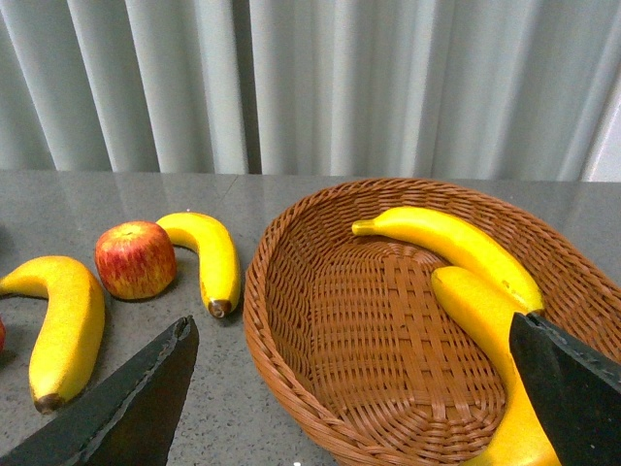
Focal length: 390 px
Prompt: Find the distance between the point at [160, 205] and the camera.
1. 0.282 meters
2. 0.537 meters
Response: 2

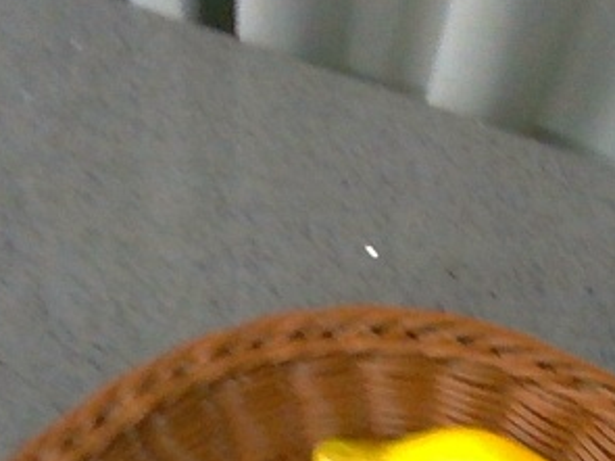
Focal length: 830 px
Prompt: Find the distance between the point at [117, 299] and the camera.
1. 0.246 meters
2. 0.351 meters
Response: 2

